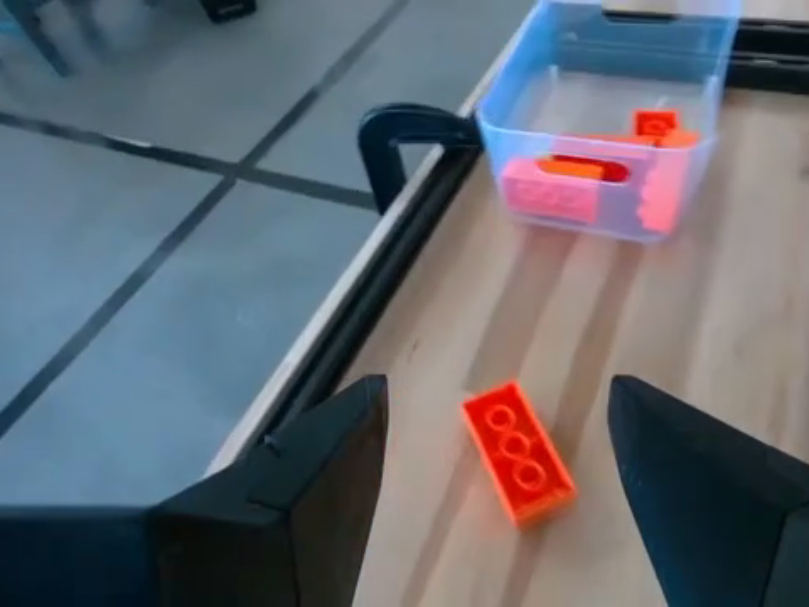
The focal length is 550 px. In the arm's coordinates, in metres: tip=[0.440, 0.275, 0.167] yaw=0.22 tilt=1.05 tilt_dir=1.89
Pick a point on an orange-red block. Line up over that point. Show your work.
Orange-red block: pixel (530, 474)
Going straight down, the gripper lands at: (550, 600)
Offset right in the picture ≈ -0.003 m
Offset up in the picture ≈ 0.051 m
Picture right, in the arm's axes = (cos(yaw), sin(yaw)) = (cos(0.22), sin(0.22)) = (0.976, 0.218)
Picture up, in the arm's axes = (-sin(yaw), cos(yaw)) = (-0.218, 0.976)
Move = offset right × picture right + offset up × picture up = -0.003 × (0.976, 0.218) + 0.051 × (-0.218, 0.976) = (-0.014, 0.049) m
New position = tip + move = (0.440, 0.275) + (-0.014, 0.049) = (0.426, 0.324) m
Distance to move = √((-0.014)² + 0.049²) = 0.051 m
Lined up to begin with (within 0.02 m)? 0.051 ≥ 0.02, so no
